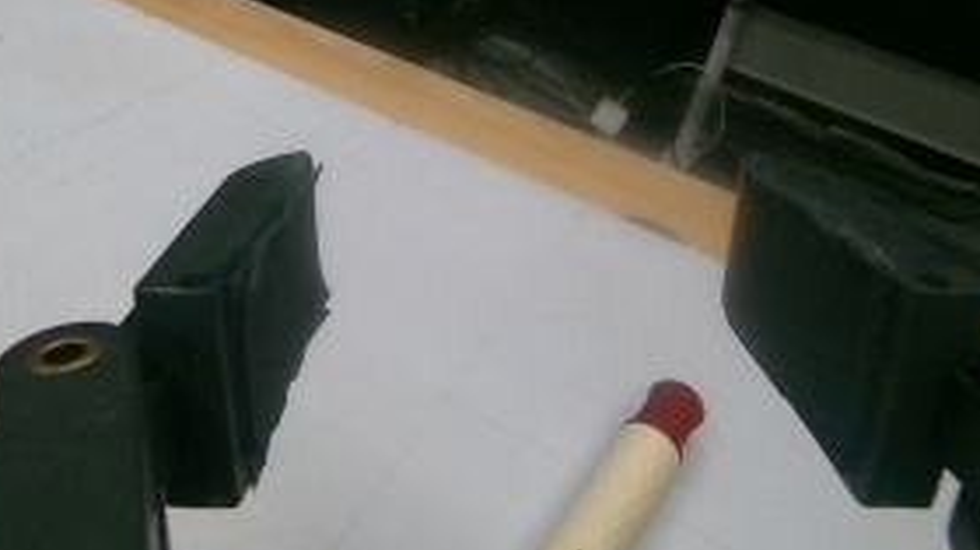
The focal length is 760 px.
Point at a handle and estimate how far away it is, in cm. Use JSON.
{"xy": [610, 492], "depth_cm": 24.0}
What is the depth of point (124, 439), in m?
0.056
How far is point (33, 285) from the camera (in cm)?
30.3
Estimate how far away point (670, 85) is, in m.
1.770
